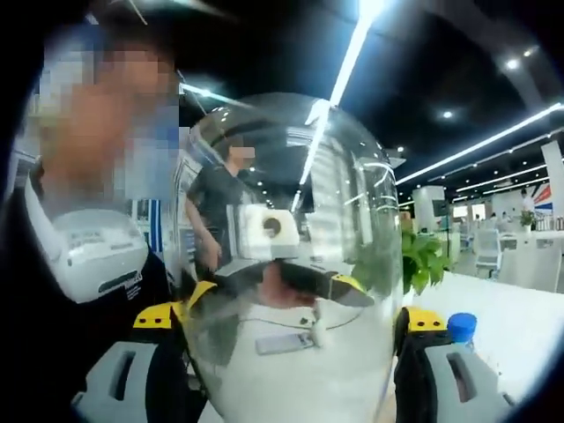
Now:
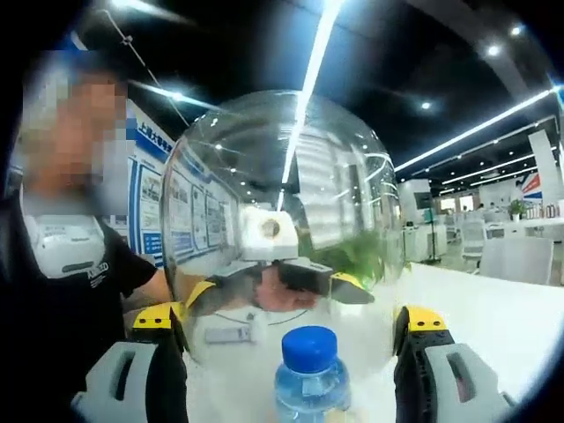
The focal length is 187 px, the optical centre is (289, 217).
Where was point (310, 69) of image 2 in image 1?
[342, 73]
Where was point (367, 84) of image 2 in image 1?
[393, 89]
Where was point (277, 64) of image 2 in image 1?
[307, 65]
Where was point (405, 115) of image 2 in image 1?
[427, 121]
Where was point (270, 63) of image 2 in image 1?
[300, 63]
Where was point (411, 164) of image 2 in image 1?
[428, 170]
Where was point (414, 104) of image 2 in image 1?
[436, 112]
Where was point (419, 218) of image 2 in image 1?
[434, 225]
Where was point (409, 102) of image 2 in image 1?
[431, 110]
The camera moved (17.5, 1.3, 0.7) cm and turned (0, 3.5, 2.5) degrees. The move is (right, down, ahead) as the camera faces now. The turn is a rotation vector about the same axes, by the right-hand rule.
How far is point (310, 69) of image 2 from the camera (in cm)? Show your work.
Match in image 1: (342, 73)
Lens distortion: too large to triangulate
Depth by eye ≈ 142.5 cm
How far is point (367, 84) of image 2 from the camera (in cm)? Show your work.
Match in image 1: (393, 89)
Lens distortion: too large to triangulate
Depth by eye ≈ 185.4 cm
